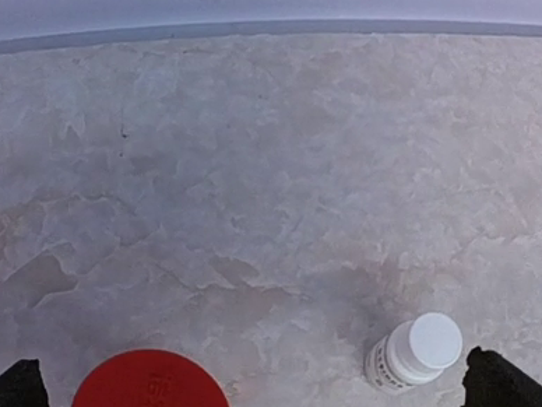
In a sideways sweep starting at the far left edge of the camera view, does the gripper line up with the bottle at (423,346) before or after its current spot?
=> after
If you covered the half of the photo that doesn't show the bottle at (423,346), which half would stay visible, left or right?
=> right
